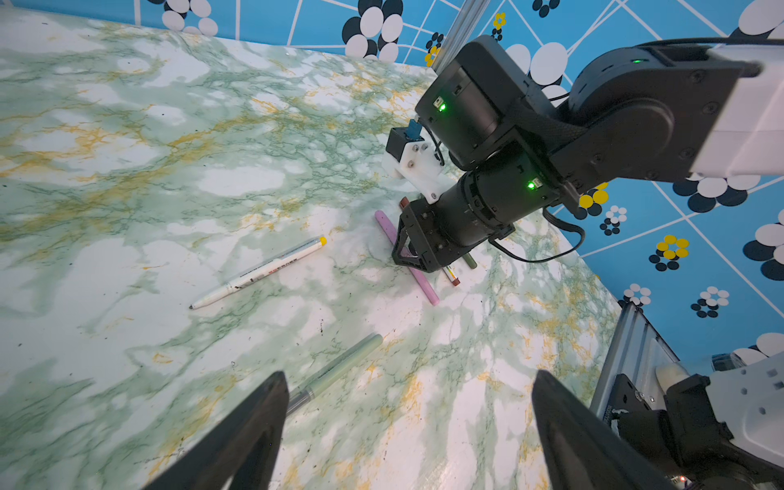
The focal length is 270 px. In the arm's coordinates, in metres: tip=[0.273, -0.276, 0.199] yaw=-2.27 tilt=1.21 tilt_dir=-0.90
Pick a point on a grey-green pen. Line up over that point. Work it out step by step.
Grey-green pen: at (368, 344)
Where the gripper would land: (297, 433)
Offset right in the image ≈ 0.052 m
Offset up in the image ≈ 0.071 m
Image right, in the arm's axes = (cos(yaw), sin(yaw)) = (cos(-2.27), sin(-2.27)) = (-0.644, -0.765)
Image up, in the arm's axes = (-sin(yaw), cos(yaw)) = (0.765, -0.644)
Move = offset right · image right + offset up · image up = 0.052 · (-0.644, -0.765) + 0.071 · (0.765, -0.644) = (0.021, -0.086) m
New position = tip + move = (0.273, -0.276) + (0.021, -0.086) = (0.294, -0.362) m
Distance to move = √(0.021² + (-0.086)²) = 0.089 m
Already lined up (within 0.02 m)? 0.089 ≥ 0.02, so no
